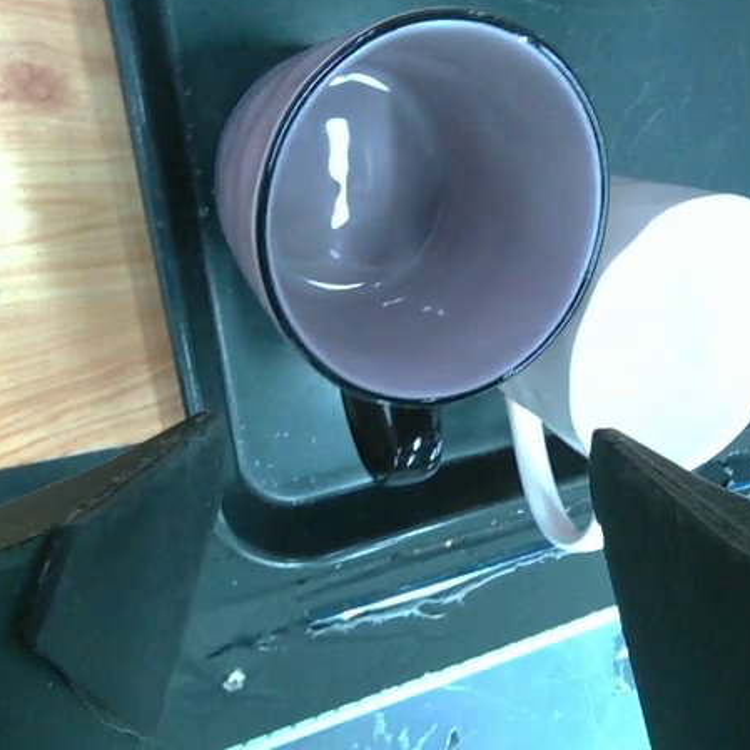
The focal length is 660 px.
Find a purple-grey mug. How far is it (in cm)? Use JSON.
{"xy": [410, 172], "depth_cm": 22.5}
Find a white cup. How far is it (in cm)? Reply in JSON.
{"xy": [670, 356], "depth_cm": 18.7}
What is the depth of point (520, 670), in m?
0.35
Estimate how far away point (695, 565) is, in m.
0.09
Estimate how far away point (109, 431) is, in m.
0.22
